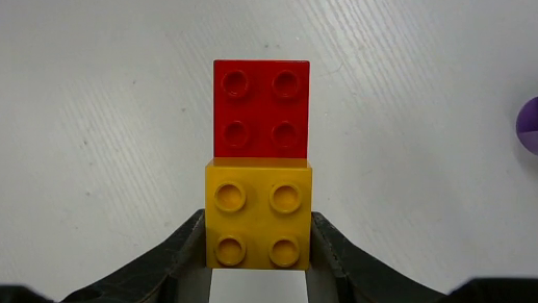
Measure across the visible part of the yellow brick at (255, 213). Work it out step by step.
True size ≈ 3.1 cm
Opposite edges: (206, 213), (310, 213)
Size in pixels = 310 − 206 = 104 px
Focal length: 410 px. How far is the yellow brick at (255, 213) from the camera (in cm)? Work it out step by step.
Depth = focal length × true size ÷ size in pixels = 410 × 3.1 ÷ 104 = 12.2 cm
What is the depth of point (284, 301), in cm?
26.3
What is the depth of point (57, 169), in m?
0.284
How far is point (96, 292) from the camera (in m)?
0.077
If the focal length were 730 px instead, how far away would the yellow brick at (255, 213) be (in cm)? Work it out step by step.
Depth = focal length × true size ÷ size in pixels = 730 × 3.1 ÷ 104 = 21.8 cm
